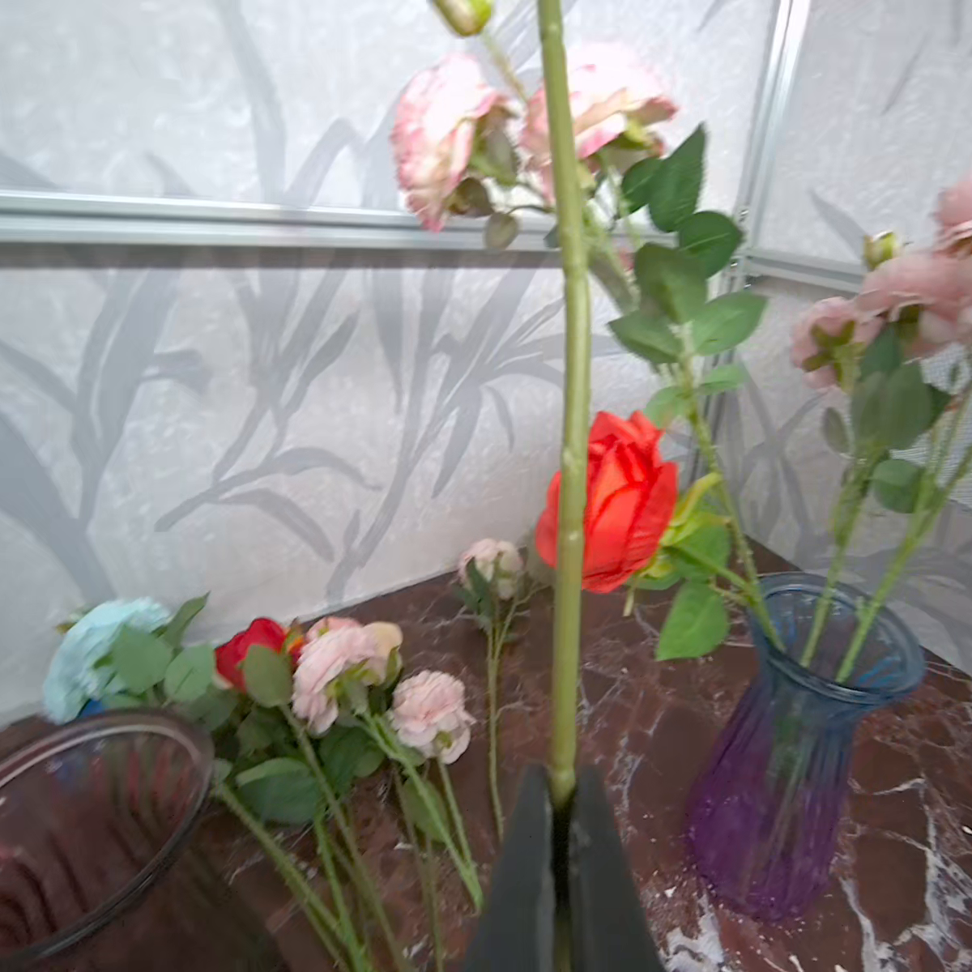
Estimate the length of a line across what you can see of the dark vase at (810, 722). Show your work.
Actual span ≈ 23.3 cm
Opposite edges: (746, 913), (855, 589)
Span in pixels = √((855 − 746)² + (913 − 589)²) = 342 px
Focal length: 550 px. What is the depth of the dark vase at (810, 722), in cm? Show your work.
Distance from the camera = focal length × actual span / span in pixels = 550 × 23.3 / 342 = 37.5 cm
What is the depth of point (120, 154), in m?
0.41
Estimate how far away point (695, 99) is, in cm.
67.6
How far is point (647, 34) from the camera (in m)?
0.61
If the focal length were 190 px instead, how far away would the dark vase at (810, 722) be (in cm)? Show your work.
Distance from the camera = focal length × actual span / span in pixels = 190 × 23.3 / 342 = 12.9 cm
